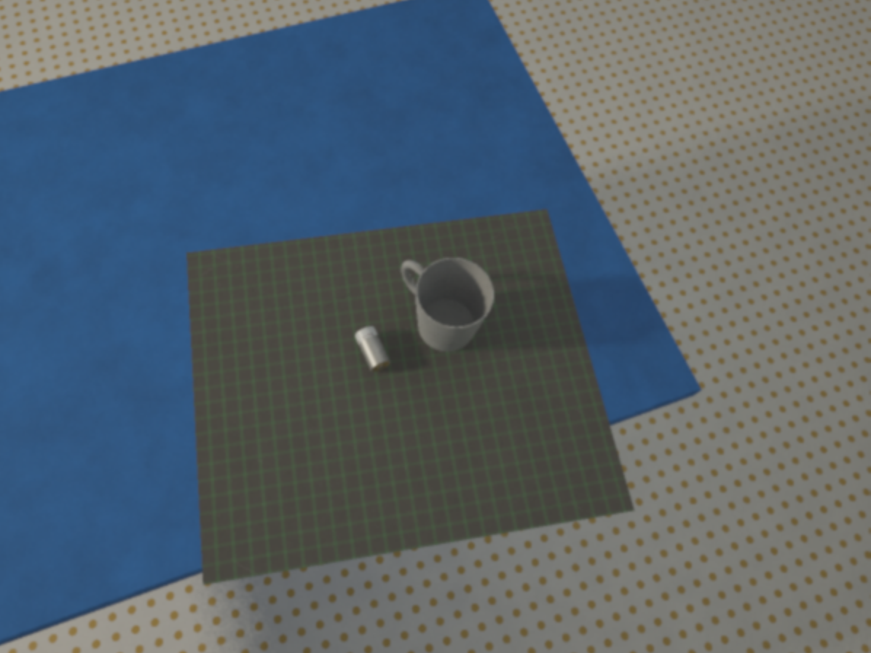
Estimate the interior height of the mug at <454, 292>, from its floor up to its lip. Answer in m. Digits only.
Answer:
0.091
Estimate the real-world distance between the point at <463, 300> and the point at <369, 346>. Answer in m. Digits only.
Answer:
0.139
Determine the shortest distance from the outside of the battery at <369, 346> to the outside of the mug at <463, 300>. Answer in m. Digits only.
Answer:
0.051
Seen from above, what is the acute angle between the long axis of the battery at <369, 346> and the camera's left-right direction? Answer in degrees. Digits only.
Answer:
64
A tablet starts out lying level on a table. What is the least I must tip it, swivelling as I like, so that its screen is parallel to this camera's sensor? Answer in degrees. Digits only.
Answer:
24
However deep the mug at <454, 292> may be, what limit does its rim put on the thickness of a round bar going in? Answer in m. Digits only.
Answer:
0.087
